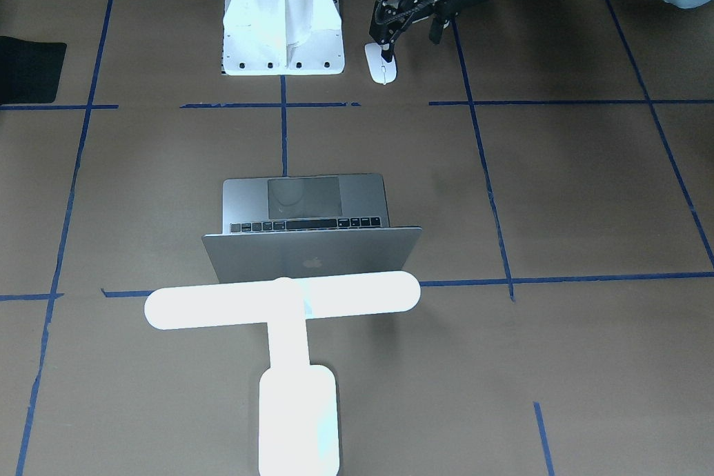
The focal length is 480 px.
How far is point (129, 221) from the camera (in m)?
0.877
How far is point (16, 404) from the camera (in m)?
0.741
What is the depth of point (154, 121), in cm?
96.7
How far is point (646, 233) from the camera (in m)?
0.915
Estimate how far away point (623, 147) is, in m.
0.998
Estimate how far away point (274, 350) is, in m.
0.443
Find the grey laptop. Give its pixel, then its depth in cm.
(293, 226), 87.7 cm
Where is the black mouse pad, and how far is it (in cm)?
(18, 71), 100.2 cm
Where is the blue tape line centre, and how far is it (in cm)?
(284, 134), 96.5 cm
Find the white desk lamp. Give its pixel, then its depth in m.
(299, 423), 0.427 m
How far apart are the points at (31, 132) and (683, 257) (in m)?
1.279
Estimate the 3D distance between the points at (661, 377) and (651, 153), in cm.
45.9
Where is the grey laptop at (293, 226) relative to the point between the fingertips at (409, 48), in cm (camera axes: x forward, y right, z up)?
11.0, -19.2, -28.5
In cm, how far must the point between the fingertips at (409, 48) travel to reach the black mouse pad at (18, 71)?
81.4
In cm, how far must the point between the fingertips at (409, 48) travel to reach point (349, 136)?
24.4
